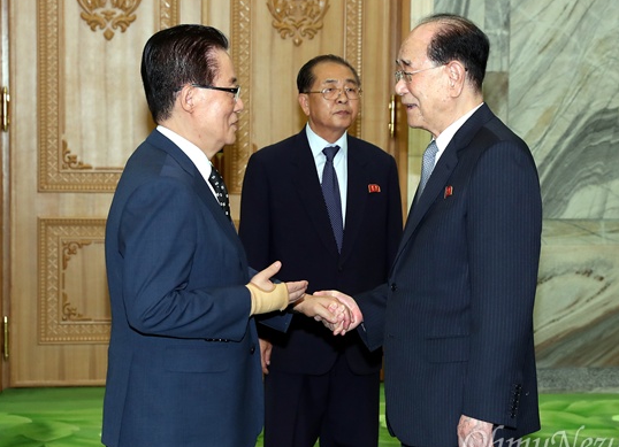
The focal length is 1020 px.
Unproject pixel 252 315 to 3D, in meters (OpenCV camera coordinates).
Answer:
(-0.15, 0.24, 2.68)

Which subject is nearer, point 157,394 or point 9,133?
point 157,394

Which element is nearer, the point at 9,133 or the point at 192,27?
the point at 192,27

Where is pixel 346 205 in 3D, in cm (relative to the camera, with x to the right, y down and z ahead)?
(15, -8, 416)

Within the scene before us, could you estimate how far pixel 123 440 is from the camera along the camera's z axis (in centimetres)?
258

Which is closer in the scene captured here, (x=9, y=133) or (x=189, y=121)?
(x=189, y=121)

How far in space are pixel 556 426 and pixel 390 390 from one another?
3138mm

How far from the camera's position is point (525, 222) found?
2.53 m

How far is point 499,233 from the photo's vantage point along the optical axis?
8.28 ft

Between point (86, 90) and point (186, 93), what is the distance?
393 centimetres

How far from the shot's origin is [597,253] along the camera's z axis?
6.49 m

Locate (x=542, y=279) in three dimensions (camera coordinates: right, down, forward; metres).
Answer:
(1.48, 0.36, 6.44)

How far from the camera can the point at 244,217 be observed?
410 cm

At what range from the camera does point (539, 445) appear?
535 cm

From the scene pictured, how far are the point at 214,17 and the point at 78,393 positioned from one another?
2.51 metres

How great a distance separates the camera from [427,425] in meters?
2.70

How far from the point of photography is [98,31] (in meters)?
6.40

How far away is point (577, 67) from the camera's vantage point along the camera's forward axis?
21.0ft

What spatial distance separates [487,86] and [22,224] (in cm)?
305

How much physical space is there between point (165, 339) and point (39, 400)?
154 inches

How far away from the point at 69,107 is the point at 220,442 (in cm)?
424
